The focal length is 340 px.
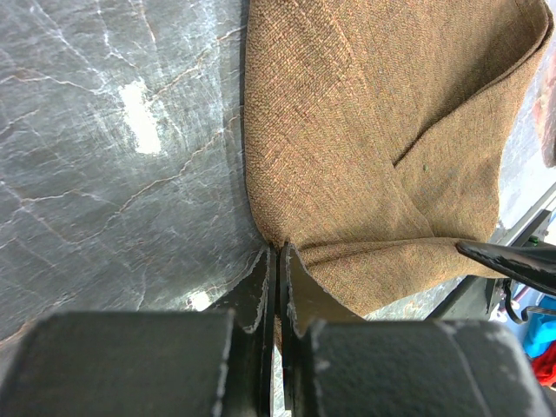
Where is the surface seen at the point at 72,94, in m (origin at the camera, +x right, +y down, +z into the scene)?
(-0.056, -0.031, 0.089)

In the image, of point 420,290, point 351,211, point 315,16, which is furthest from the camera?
point 420,290

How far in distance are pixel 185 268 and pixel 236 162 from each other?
4.5cm

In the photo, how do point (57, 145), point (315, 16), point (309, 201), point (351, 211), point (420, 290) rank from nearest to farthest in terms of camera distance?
point (57, 145) < point (315, 16) < point (309, 201) < point (351, 211) < point (420, 290)

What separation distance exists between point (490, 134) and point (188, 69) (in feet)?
0.745

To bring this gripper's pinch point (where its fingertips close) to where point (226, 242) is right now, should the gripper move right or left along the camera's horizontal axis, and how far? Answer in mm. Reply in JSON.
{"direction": "left", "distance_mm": 21}

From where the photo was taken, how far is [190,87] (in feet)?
0.358

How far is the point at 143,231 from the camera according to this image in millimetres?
113

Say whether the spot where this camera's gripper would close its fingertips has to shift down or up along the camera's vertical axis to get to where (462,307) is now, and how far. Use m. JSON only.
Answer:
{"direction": "down", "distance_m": 0.090}

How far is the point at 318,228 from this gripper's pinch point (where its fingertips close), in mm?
24

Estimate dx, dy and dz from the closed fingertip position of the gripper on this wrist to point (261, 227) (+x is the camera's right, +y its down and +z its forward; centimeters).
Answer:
(-0.7, -1.1, -0.6)

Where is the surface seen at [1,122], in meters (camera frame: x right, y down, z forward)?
(-0.068, -0.021, 0.082)

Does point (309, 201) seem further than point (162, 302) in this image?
Yes

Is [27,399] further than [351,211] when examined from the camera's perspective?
No

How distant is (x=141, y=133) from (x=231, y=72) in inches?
1.47

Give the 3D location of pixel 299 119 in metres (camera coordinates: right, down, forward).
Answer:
(0.006, -0.036, 0.135)

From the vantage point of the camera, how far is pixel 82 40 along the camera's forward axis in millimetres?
87

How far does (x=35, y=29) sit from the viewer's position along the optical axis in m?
0.081

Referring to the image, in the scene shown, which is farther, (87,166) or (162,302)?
(162,302)

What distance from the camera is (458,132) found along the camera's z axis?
223 mm

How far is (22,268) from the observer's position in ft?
0.306

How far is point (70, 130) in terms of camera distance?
0.299 feet

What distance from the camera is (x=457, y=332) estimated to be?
3.3 centimetres

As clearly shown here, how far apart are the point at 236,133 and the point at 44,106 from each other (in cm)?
5.9

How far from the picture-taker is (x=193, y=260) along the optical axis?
0.425ft

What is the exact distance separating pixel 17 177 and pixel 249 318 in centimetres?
7.0

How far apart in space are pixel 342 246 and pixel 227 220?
6.5cm
